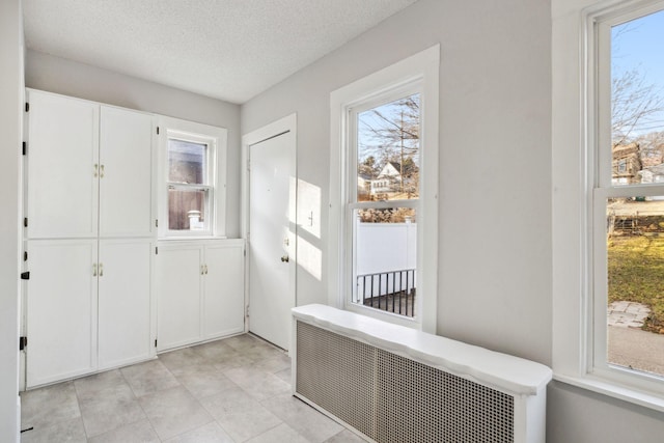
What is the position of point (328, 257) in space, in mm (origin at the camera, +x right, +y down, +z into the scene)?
(-30, 301, 2797)

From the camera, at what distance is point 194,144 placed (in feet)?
12.5

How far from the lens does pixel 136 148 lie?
304cm

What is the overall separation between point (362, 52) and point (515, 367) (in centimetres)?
225

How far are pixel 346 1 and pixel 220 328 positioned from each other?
330 cm

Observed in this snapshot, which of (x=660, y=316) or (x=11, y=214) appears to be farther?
(x=11, y=214)

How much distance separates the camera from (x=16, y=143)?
6.06ft

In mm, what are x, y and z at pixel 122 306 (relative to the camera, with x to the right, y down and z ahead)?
(-1851, 753, 2984)

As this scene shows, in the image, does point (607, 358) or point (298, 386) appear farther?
point (298, 386)

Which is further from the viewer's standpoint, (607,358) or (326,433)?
(326,433)

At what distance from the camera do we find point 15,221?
1841 millimetres

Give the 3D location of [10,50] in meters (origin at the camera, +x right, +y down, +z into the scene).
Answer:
(-1.72, -0.92, 1.81)

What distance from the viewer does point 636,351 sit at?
1408 millimetres

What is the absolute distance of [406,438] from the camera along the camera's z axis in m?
1.80

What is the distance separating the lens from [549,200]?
1568mm

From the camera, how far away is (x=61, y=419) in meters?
2.18

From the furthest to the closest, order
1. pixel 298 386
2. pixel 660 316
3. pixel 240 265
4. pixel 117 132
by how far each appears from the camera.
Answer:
pixel 240 265 → pixel 117 132 → pixel 298 386 → pixel 660 316

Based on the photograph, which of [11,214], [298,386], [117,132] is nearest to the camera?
[11,214]

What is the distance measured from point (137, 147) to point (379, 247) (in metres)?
2.34

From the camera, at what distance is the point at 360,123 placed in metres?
2.65

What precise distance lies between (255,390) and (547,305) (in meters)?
2.08

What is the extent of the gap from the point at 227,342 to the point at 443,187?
282cm

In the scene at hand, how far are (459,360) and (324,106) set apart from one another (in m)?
2.18
